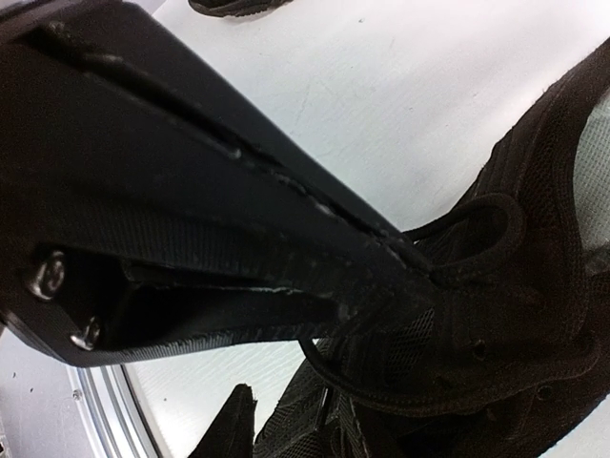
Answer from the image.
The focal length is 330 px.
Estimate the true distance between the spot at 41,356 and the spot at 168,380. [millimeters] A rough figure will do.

248

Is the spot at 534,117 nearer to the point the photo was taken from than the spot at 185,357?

yep

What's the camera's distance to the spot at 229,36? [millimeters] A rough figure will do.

282

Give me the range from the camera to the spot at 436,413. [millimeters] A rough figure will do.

66

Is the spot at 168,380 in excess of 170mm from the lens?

yep

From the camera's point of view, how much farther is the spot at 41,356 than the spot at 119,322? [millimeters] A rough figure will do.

249

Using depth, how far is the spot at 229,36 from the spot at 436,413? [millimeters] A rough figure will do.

335

